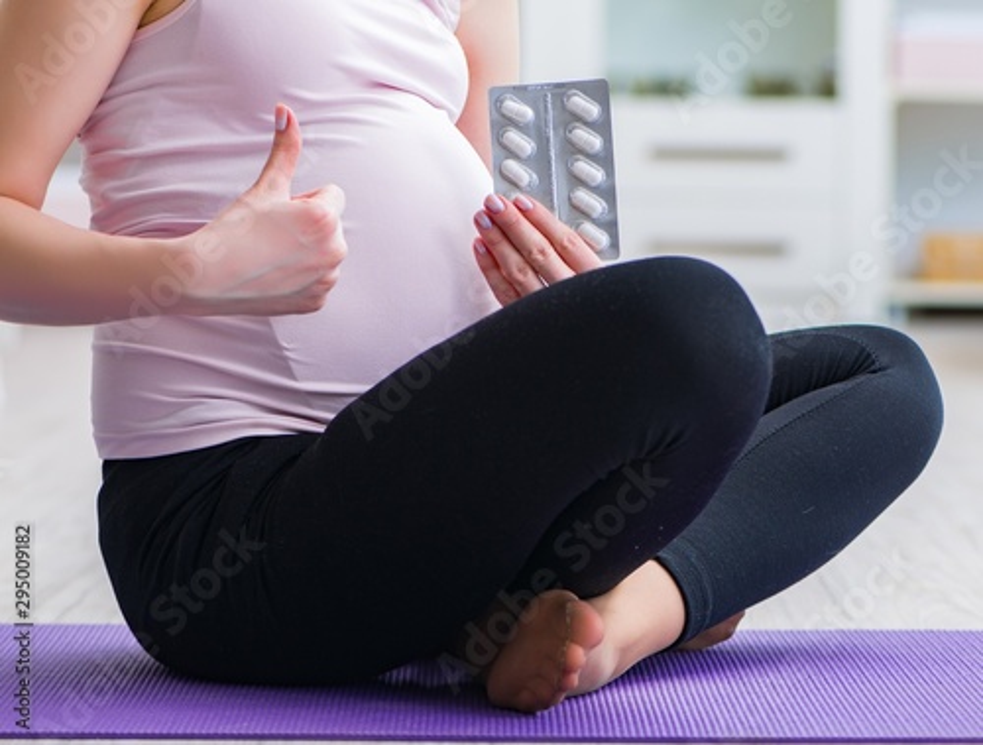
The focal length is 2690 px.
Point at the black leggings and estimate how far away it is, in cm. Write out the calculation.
Location: (523, 482)
Opposite edges: (116, 582), (930, 376)
Apparent size = sqrt((930 - 116)^2 + (582 - 376)^2) = 840 px
Actual size: about 56.0 cm
Depth = focal length * actual size / apparent size = 2690 * 56.0 / 840 = 179.3 cm
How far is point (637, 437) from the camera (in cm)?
173.2
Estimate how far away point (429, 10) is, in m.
2.033
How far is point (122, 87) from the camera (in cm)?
187.9
